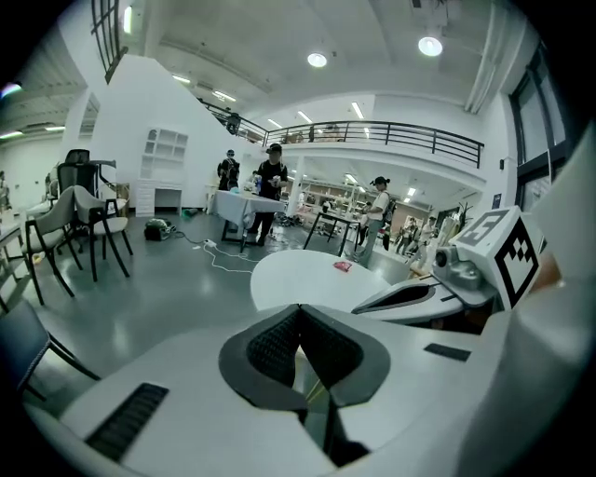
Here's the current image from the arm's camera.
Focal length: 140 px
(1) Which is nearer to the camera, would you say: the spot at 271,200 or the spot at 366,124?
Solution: the spot at 271,200
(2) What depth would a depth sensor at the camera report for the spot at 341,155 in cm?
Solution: about 416 cm
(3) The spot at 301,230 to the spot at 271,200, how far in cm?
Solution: about 229 cm
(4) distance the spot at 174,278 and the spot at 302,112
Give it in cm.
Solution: about 912 cm
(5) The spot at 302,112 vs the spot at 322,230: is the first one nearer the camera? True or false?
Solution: false
